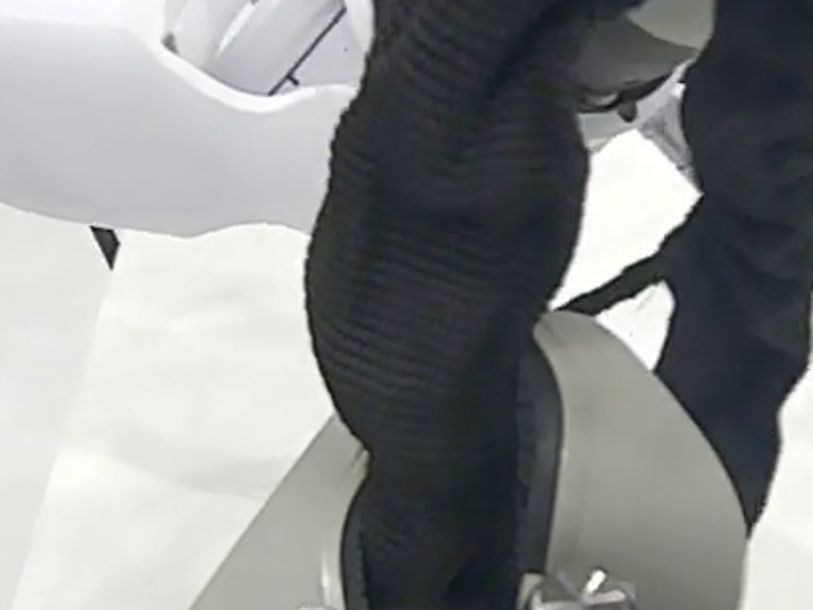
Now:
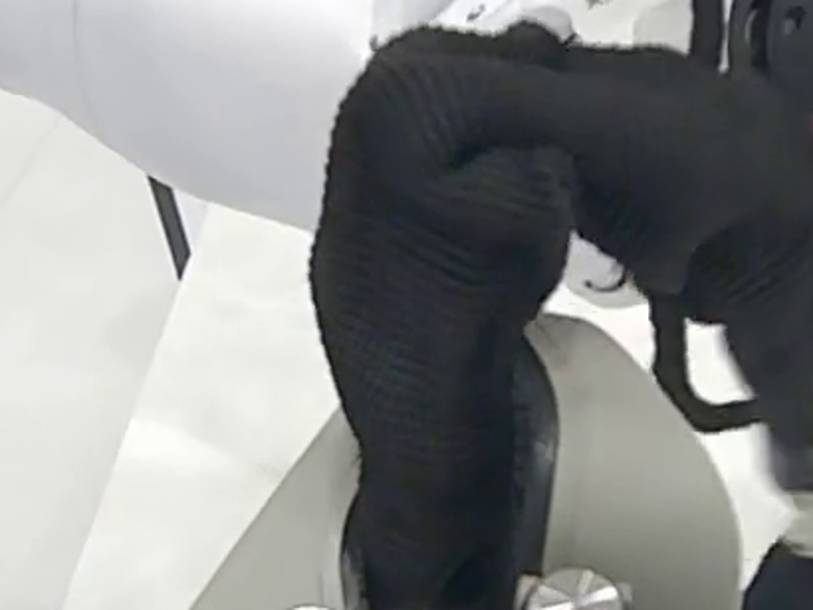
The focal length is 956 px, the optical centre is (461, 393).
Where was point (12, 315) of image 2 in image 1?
out of view
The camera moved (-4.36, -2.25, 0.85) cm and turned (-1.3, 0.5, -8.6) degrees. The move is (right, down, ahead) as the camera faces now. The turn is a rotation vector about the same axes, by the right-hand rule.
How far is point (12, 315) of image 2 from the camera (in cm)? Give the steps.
Same point in image 1: out of view, so can't triangulate
Depth: about 152.7 cm
